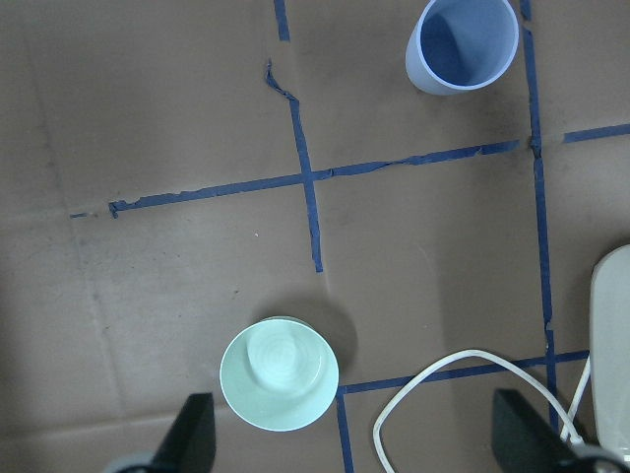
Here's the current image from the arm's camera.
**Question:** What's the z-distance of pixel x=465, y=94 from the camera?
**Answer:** About 453 mm

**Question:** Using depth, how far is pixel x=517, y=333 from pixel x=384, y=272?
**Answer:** About 161 mm

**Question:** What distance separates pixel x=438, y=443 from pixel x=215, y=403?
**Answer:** About 255 mm

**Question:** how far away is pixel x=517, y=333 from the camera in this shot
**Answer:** About 493 mm

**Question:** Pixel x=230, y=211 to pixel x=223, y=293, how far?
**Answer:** About 88 mm

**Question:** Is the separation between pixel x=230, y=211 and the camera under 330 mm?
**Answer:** No

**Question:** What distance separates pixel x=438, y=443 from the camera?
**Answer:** About 513 mm

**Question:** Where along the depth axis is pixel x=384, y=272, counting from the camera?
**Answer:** About 481 mm

